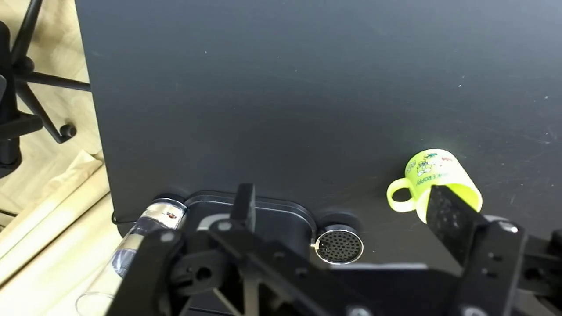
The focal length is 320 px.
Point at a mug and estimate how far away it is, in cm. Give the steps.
Pixel: (434, 168)
Edge pixels: (387, 195), (469, 177)
Size in the image = √((469 − 387)² + (195 − 177)²) = 84 px
Real size ≈ 12.5 cm
Depth = focal length × real size / size in the image = 320 × 12.5 / 84 = 47.6 cm
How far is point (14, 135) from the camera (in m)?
1.272
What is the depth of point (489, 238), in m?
0.105
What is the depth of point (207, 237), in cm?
11.3
